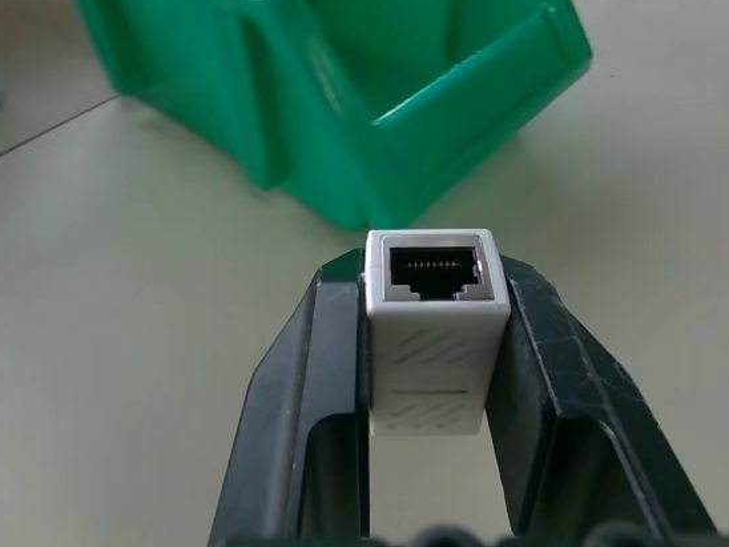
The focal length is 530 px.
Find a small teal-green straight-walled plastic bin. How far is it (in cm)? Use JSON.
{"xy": [294, 39], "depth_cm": 12.7}
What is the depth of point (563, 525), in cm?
6.3
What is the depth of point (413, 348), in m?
0.075
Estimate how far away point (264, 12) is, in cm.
12.6
